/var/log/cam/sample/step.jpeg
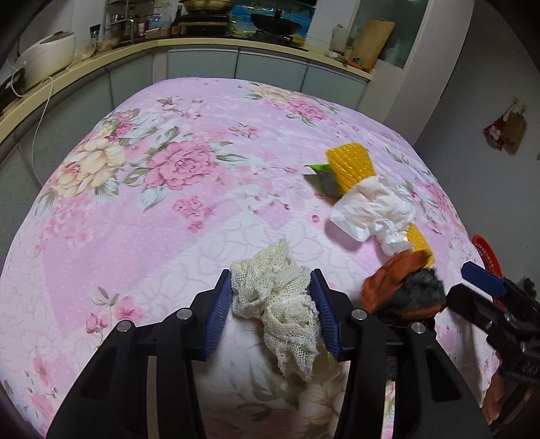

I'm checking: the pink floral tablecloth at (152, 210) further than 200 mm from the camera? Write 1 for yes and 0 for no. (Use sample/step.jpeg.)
0
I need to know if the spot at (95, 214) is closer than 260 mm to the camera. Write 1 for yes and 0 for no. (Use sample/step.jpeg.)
1
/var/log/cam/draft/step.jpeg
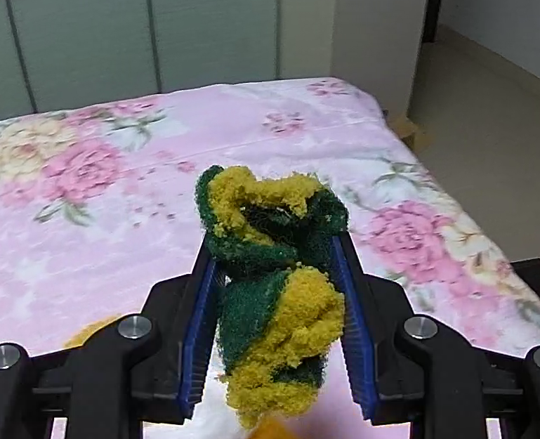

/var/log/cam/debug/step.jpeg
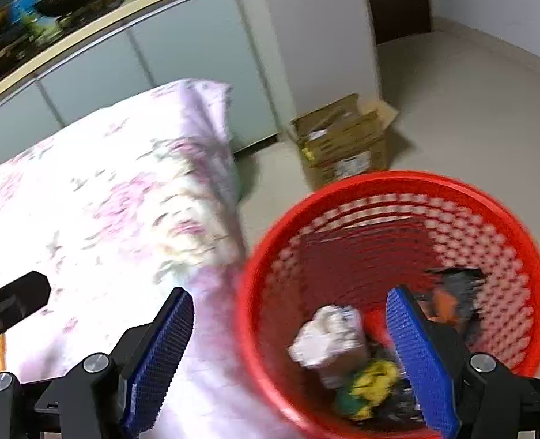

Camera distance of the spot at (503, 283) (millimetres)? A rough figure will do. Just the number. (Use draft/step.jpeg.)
292
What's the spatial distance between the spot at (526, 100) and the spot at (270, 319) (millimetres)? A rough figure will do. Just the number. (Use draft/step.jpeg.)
2185
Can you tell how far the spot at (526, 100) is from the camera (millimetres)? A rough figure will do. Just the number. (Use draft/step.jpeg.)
1792
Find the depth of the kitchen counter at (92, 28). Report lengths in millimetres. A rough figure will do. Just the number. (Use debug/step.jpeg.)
918
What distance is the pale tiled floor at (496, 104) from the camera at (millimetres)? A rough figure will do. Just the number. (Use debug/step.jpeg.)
1274
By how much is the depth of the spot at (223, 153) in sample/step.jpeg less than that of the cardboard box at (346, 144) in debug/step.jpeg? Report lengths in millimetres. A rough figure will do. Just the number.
818
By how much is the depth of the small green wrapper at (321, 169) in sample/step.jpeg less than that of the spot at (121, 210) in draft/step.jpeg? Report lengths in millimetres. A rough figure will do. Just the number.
144
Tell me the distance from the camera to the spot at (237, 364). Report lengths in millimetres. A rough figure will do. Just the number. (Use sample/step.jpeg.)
101
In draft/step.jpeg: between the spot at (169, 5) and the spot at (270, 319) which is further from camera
spot at (169, 5)
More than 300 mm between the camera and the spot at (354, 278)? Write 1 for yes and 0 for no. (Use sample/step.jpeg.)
0
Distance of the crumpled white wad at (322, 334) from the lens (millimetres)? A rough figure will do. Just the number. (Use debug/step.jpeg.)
234
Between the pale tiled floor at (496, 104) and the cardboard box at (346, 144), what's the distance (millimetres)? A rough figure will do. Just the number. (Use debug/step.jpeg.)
848
